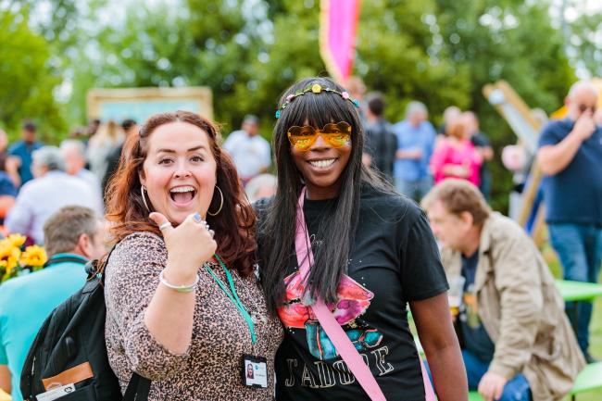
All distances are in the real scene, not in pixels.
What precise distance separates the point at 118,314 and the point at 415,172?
29.7ft

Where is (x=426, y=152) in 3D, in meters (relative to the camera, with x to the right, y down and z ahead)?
(1.89, -0.73, 11.06)

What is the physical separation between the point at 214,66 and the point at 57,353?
22064 mm

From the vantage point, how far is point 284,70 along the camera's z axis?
22750mm

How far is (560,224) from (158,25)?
2107 cm

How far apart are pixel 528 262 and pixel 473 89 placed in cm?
2182

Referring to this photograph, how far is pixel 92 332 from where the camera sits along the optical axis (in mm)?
2336

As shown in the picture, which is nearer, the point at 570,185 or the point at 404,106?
the point at 570,185

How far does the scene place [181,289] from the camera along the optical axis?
195 cm

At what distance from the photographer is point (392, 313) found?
2518mm

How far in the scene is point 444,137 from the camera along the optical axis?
11.7 meters

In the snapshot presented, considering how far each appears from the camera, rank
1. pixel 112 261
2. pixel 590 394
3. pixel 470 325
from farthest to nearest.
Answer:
pixel 590 394, pixel 470 325, pixel 112 261

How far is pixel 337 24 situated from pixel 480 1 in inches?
569

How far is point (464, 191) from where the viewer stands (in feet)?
14.5

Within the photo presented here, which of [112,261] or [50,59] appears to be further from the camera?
[50,59]

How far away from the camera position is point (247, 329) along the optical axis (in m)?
2.38

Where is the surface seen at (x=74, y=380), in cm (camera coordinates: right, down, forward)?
(-72, 57, 233)

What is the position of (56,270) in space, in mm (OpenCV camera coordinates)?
(-1203, 347, 3617)

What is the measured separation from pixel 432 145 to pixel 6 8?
2315cm

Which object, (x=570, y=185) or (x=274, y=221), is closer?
(x=274, y=221)

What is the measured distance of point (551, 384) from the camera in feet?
13.6

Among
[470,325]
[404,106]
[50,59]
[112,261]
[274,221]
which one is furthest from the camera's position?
[50,59]

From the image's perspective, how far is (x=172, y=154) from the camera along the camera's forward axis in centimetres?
239
